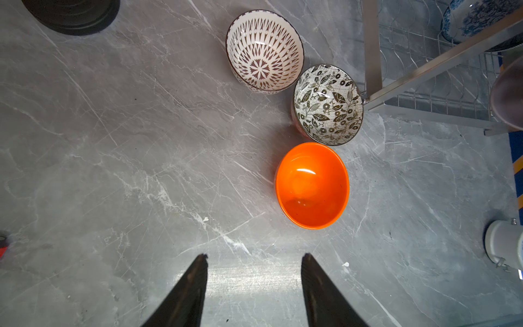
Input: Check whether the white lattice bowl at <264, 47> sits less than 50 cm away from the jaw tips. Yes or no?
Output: Yes
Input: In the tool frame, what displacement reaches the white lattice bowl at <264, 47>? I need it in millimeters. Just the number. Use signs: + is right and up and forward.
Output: (14, 108, 280)
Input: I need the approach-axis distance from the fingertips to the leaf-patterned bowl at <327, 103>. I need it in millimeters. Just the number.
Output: 263
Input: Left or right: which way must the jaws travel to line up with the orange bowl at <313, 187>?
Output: right
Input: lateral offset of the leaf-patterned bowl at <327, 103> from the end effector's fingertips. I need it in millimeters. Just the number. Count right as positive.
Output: 125
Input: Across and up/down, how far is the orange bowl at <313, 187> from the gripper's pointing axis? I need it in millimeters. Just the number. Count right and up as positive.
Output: (91, -79)
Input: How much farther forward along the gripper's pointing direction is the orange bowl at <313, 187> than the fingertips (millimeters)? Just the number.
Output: 178
